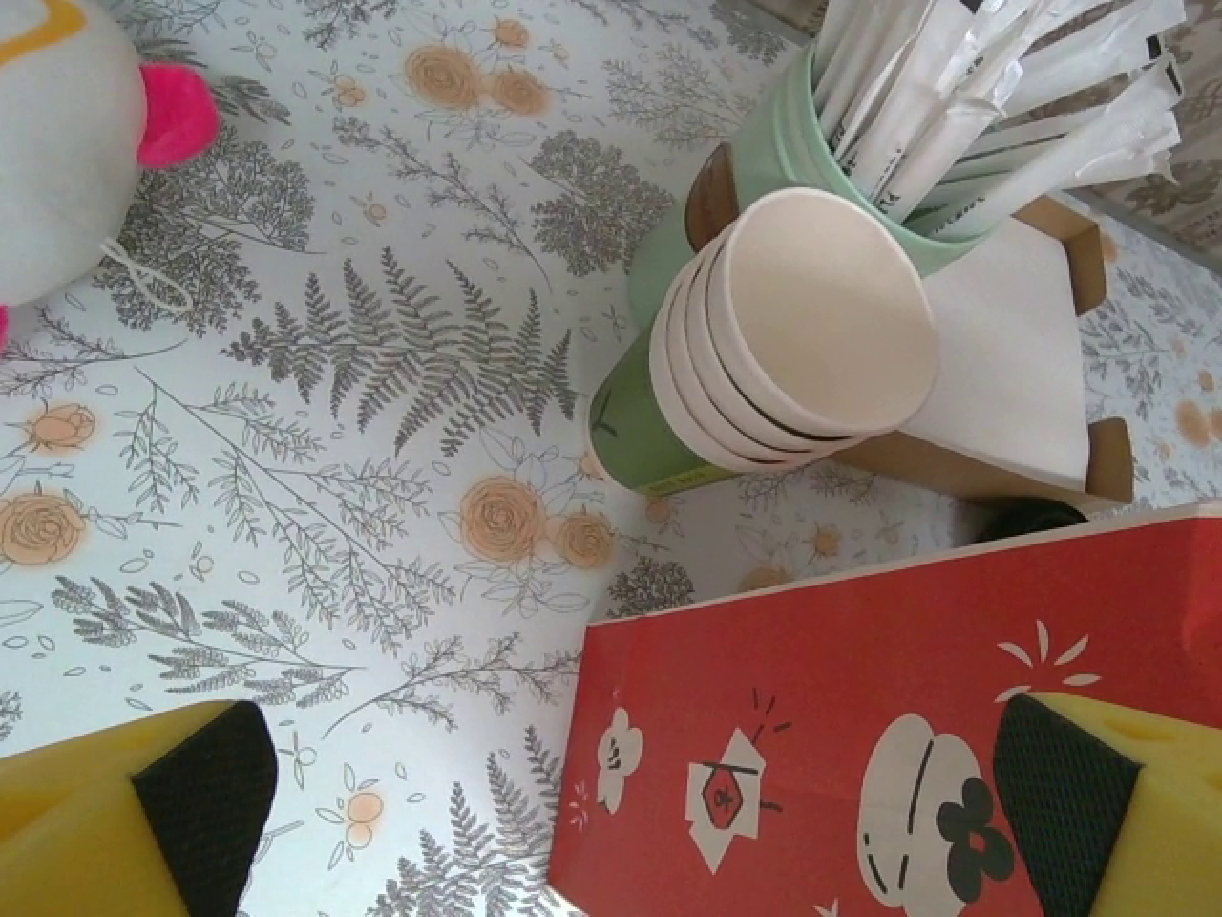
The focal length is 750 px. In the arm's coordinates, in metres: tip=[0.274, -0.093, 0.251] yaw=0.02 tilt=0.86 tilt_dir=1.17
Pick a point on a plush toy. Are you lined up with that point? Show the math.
Plush toy: pixel (58, 134)
Going straight down, the gripper lands at: (378, 715)
Error right in the picture: about -0.124 m
Error up in the picture: about 0.178 m
Picture right, in the arm's axes = (cos(yaw), sin(yaw)) = (cos(0.02), sin(0.02)) = (1.000, 0.020)
Picture up, in the arm's axes = (-sin(yaw), cos(yaw)) = (-0.020, 1.000)
Move = error right * picture right + error up * picture up = -0.124 * (1.000, 0.020) + 0.178 * (-0.020, 1.000) = (-0.128, 0.176) m
Goal = tip + move = (0.274, -0.093) + (-0.128, 0.176) = (0.146, 0.083) m
Length of the move = sqrt((-0.128)^2 + 0.176^2) = 0.218 m
Lined up (within 0.02 m)? 0.218 >= 0.02, so no
